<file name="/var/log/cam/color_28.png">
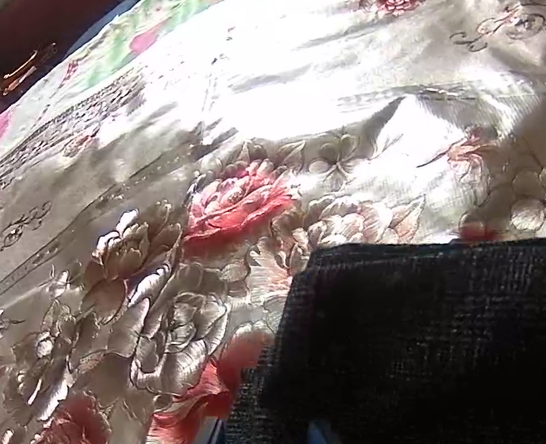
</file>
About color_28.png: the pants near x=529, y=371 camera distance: 12.5 cm
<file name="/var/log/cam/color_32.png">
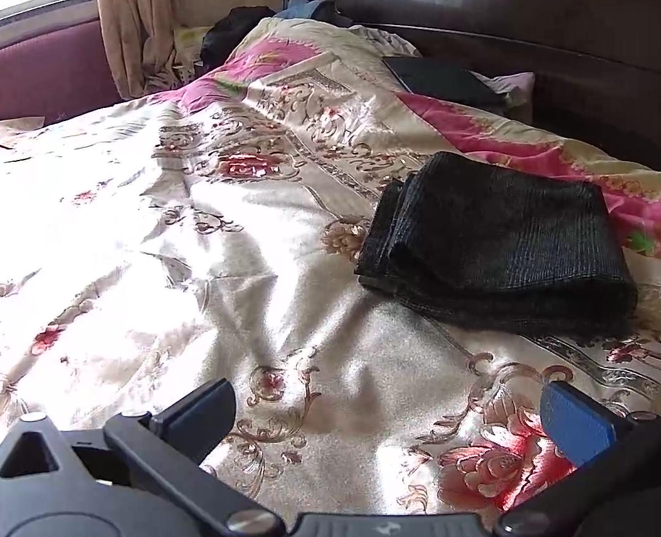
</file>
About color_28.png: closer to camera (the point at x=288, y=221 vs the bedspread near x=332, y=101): the point at x=288, y=221
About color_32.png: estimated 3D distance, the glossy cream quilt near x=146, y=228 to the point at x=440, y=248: 38.7 cm
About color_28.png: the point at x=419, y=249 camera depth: 16.1 cm
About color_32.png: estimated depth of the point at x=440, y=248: 30.9 cm
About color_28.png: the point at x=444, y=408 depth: 13.7 cm
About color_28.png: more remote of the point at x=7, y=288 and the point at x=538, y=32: the point at x=7, y=288
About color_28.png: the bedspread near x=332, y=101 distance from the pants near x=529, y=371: 29.5 cm
